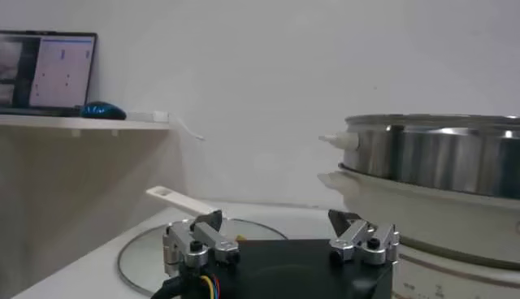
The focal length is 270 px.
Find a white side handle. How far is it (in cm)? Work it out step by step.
Pixel: (344, 140)
Opposite edges: (322, 140), (358, 140)
Apparent size = 358 - 322 = 36 px
Actual size: about 5.0 cm
Depth = focal length * actual size / apparent size = 270 * 5.0 / 36 = 37.5 cm
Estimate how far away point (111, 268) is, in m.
0.39
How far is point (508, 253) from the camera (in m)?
0.25
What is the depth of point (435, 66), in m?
0.66
